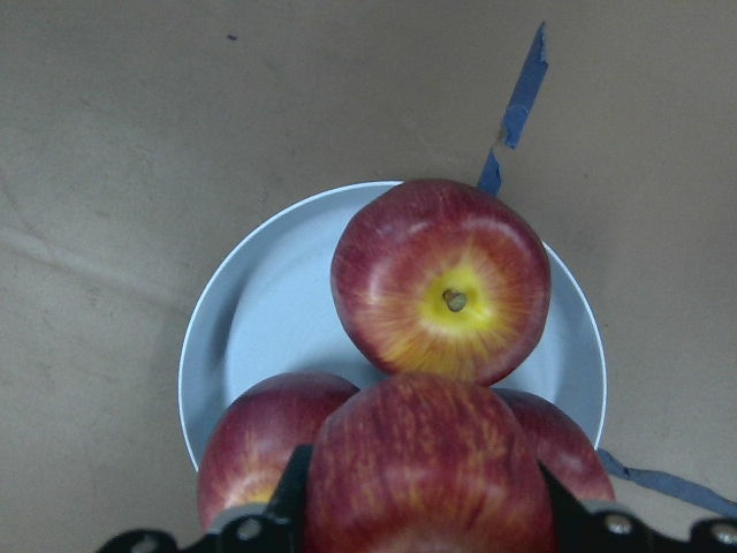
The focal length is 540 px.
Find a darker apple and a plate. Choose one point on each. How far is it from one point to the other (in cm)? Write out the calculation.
Darker apple: pixel (278, 415), depth ≈ 19.3 cm
Plate: pixel (265, 322), depth ≈ 24.0 cm
Difference across the image ≈ 3.3 cm
Depth difference = 24.0 - 19.3 = 4.7 cm
Total distance = sqrt(difference across the image^2 + depth difference^2) = sqrt(3.3^2 + 4.7^2) = 5.7 cm
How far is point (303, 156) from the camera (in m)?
0.234
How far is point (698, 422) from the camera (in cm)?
24.5
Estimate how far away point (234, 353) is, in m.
0.242
